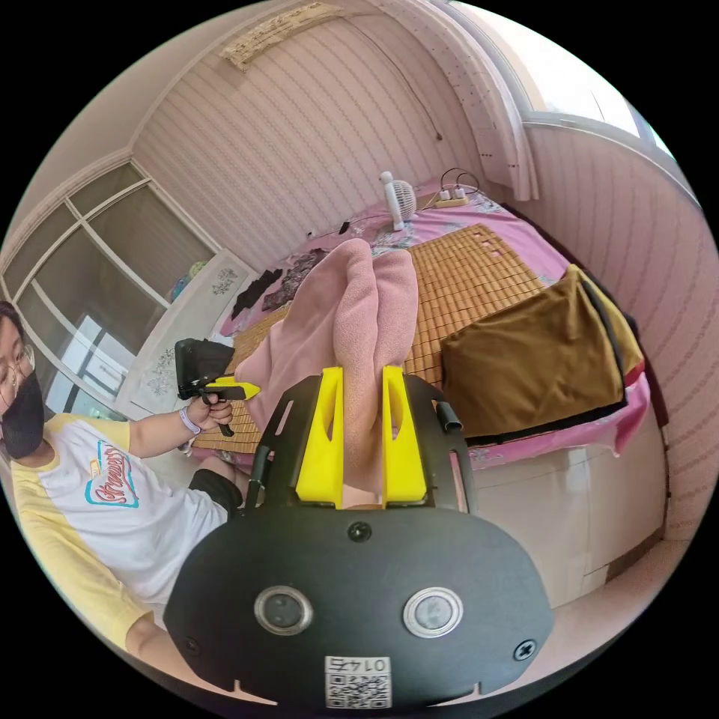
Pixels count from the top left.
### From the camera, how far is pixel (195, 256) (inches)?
71.1

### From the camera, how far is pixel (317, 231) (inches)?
75.2

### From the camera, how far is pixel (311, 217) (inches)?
69.9

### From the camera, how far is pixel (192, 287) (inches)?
62.0

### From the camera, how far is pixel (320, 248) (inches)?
61.0

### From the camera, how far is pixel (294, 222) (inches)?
71.3

